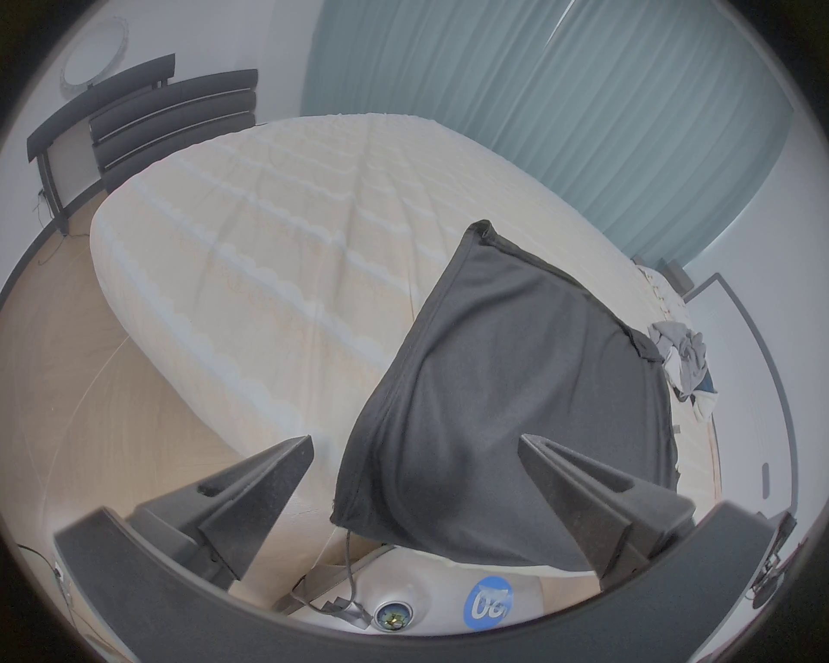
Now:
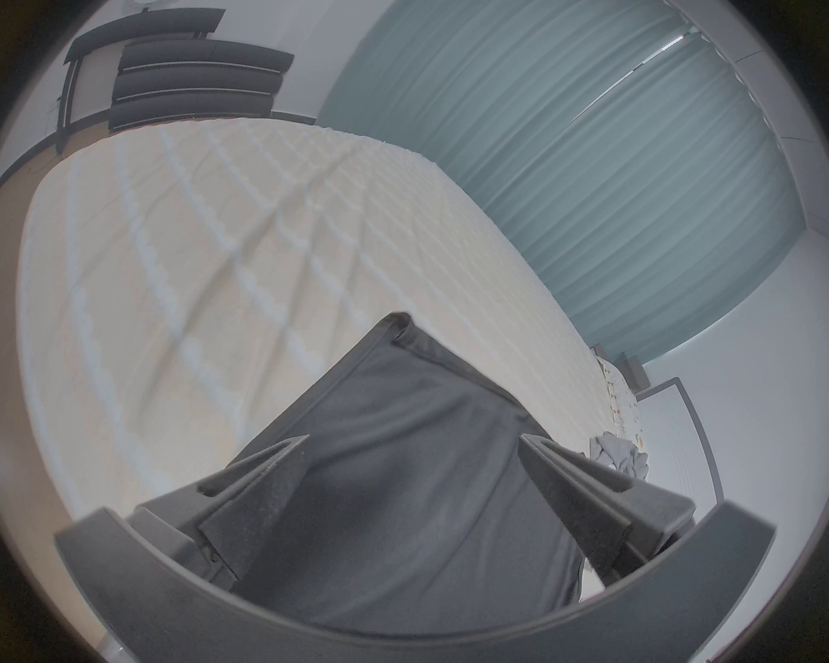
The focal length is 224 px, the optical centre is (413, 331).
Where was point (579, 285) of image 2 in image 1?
[603, 199]
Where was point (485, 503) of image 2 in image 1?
[583, 350]
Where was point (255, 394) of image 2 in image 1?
[414, 276]
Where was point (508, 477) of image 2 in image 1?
[592, 335]
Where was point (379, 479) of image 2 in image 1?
[511, 323]
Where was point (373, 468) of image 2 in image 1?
[504, 316]
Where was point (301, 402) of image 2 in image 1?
[444, 278]
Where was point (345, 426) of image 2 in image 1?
[477, 290]
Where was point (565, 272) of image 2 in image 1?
[586, 189]
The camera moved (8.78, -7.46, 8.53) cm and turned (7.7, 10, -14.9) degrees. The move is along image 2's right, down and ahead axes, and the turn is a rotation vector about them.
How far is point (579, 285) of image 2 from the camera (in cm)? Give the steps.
Same point in image 1: (603, 199)
Lens distortion: too large to triangulate
Depth by eye ≈ 126.0 cm
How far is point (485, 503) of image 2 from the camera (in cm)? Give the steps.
Same point in image 1: (583, 350)
Lens distortion: too large to triangulate
Depth by eye ≈ 20.4 cm
